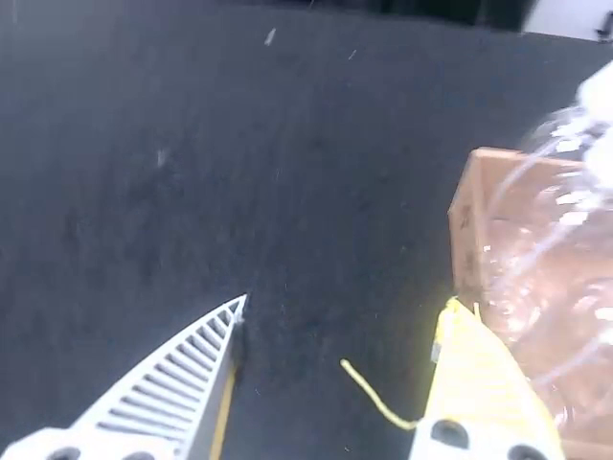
In this photo, of pixel (112,113) and pixel (601,259), the more distant one is pixel (112,113).
The camera is separated from pixel (47,213) by 0.301m.
The distance separating pixel (293,253) and pixel (170,416) is roughly 0.203m.
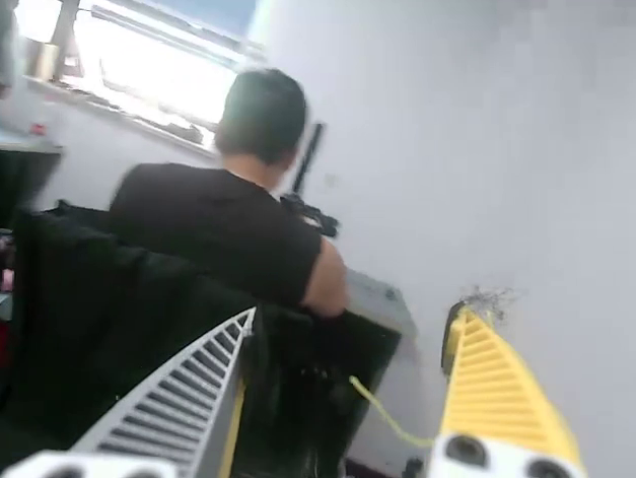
In this photo, of pixel (471,128) and pixel (42,257), the more distant one is pixel (471,128).
The camera is separated from pixel (320,169) by 1.655m.
The distance separating pixel (471,128) and pixel (320,169) is roughly 0.538m.
